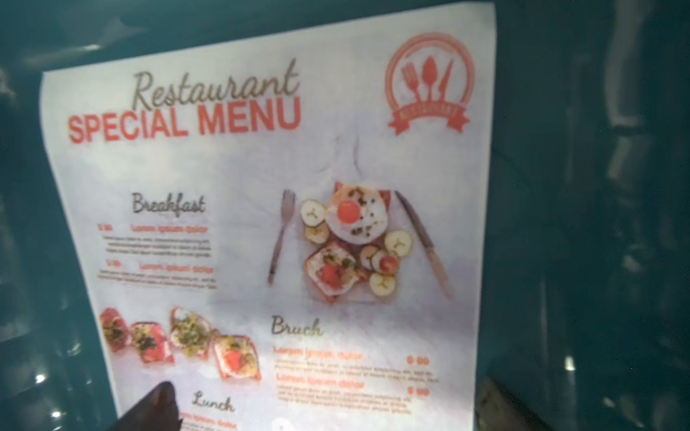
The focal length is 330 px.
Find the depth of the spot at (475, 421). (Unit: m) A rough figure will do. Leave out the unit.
0.10
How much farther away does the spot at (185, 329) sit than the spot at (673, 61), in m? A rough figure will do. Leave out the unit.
0.03
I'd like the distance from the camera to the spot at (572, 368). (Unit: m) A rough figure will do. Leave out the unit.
0.09
